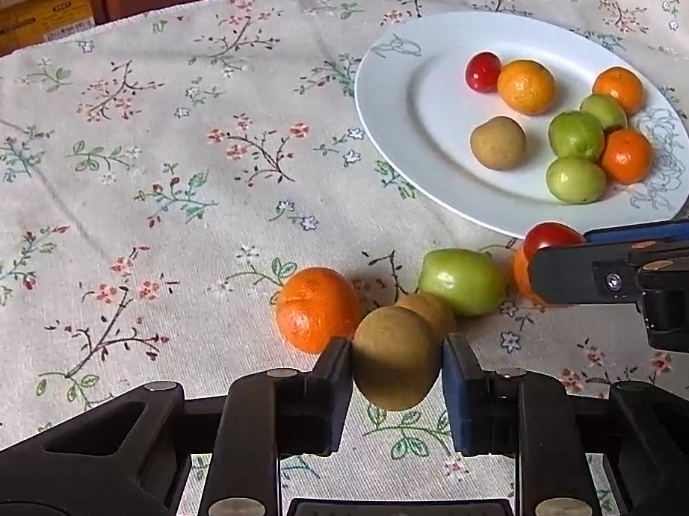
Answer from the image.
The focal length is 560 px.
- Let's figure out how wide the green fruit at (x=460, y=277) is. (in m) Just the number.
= 0.034
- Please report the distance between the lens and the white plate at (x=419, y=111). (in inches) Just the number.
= 12.0
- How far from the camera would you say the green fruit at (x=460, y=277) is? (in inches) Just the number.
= 8.6
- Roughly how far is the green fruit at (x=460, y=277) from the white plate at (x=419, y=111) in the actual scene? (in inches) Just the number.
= 4.7
